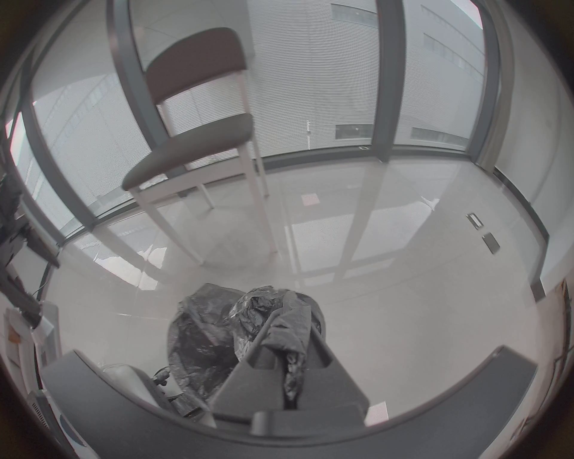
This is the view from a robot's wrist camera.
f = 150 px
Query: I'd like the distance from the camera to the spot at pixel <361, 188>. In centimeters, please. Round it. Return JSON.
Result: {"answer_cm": 80}
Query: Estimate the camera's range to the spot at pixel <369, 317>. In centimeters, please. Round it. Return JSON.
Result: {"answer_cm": 41}
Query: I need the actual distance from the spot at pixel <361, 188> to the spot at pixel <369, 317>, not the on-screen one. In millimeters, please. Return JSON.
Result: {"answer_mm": 659}
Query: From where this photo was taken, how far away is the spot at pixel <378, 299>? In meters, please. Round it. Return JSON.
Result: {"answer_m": 0.44}
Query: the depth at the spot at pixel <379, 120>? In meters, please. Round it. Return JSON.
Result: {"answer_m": 0.83}
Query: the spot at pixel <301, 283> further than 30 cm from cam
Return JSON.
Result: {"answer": true}
